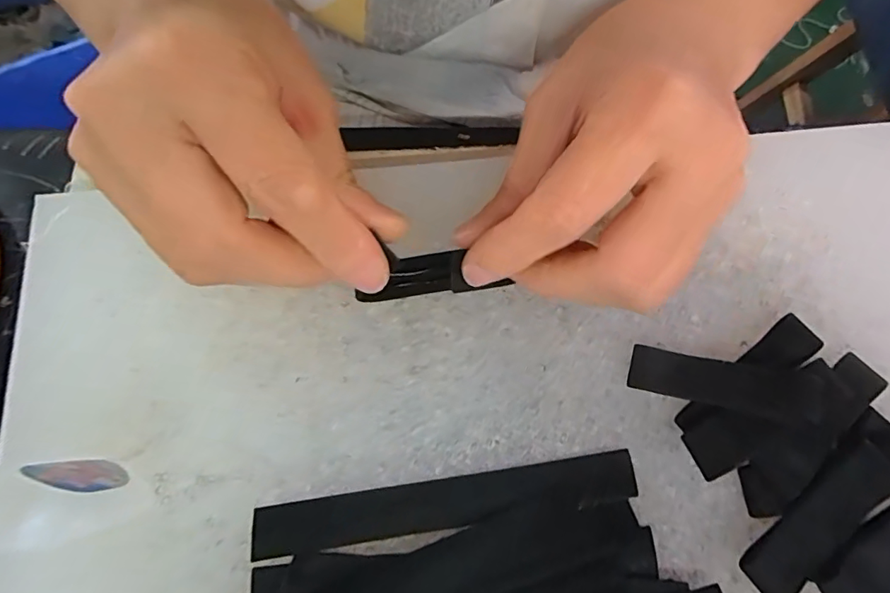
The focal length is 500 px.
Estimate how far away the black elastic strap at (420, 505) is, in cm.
16.3
